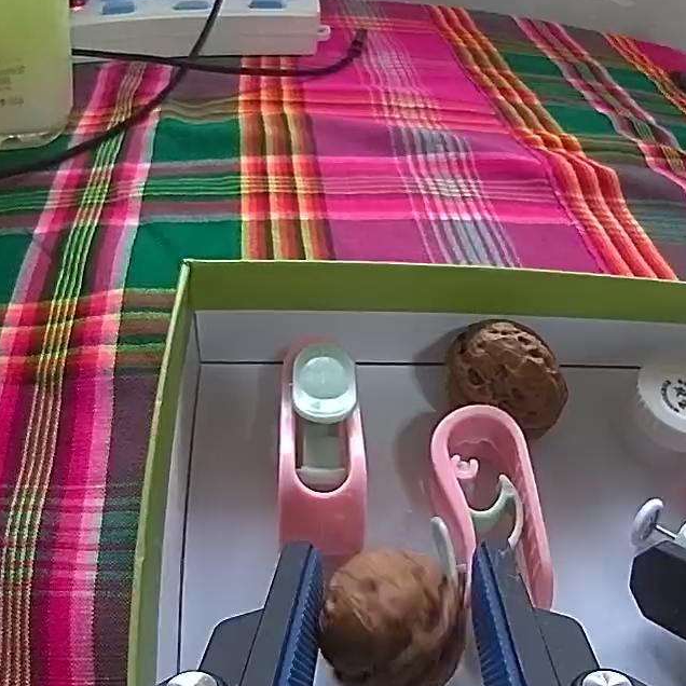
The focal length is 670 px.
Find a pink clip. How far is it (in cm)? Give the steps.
Pixel: (476, 440)
Opposite edges: (433, 522), (538, 500)
Apparent size = √((538 − 433)² + (522 − 500)²) = 107 px
Real size ≈ 2.3 cm
Distance = focal length × real size / apparent size = 670 × 2.3 / 107 = 14.4 cm
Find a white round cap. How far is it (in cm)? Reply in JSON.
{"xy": [678, 411], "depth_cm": 16.2}
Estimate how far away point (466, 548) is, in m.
0.13
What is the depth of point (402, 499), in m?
0.16
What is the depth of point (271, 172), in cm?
24.2
